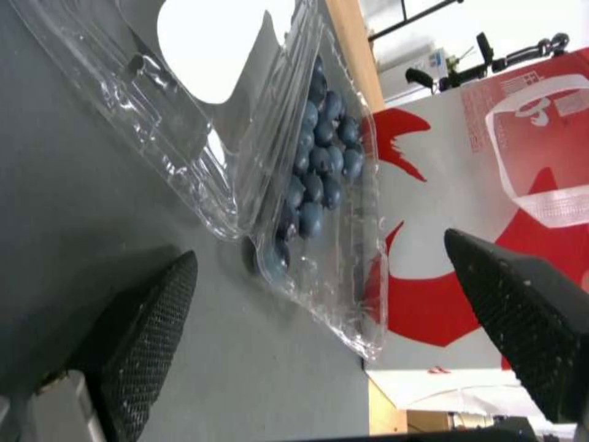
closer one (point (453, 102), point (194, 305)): point (194, 305)
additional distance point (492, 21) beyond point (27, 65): 243.8 centimetres
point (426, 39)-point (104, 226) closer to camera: point (104, 226)
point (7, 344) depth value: 7.3 centimetres
